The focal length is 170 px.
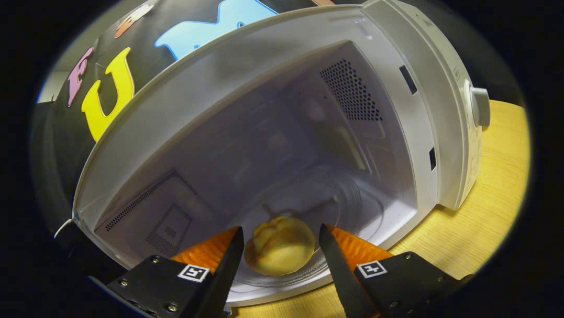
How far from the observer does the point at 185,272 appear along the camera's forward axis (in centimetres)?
5.8

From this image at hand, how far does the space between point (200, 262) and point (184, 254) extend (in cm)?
1.5

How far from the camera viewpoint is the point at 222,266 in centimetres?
7.8

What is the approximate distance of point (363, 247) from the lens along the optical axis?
93 mm

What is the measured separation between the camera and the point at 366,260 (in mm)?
77

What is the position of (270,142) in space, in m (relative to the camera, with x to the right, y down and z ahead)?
(-0.020, -0.032, 0.301)

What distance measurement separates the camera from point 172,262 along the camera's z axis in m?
0.07

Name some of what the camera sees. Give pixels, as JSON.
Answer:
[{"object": "microwave", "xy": [412, 70]}, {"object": "control knob", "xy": [480, 106]}, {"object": "pale wooden desk", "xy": [486, 217]}, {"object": "glass turntable", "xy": [360, 206]}, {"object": "food", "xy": [280, 246]}]

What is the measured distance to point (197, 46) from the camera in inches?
11.93

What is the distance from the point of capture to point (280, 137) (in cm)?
30.2

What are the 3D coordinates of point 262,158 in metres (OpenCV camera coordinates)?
(-0.035, -0.002, 0.306)

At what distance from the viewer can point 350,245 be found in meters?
0.10
